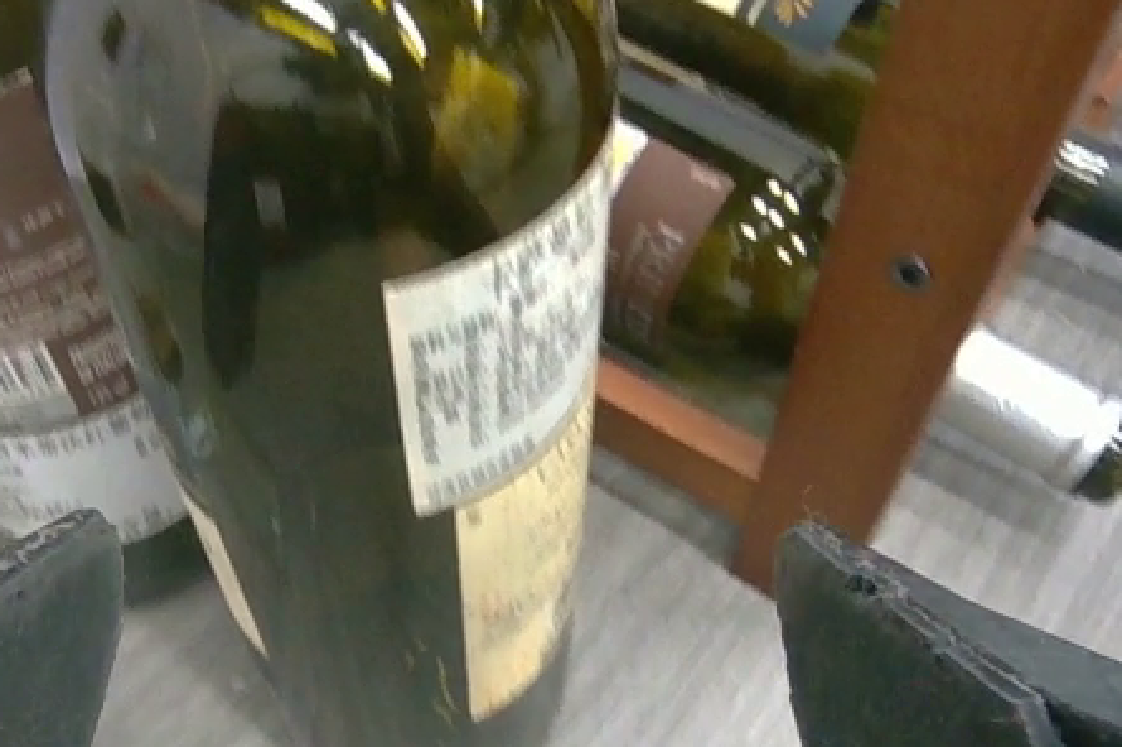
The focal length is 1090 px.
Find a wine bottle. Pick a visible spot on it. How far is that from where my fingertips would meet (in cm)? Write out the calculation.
Where the fingertips would meet: at (447, 542), depth ≈ 14.9 cm
Wine bottle: at (329, 56), depth ≈ 11.2 cm
Forward = object depth − fingertip depth = 11.2 − 14.9 = -3.7 cm
Right of the fingertips ≈ -1.2 cm
Down from the fingertips ≈ -5.4 cm
Distance = √(forward² + right² + down²) = √((-3.7)² + (-1.2)² + (-5.4)²) = 6.7 cm
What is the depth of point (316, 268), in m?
0.124
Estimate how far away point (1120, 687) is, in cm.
8.6
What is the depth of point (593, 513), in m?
0.312
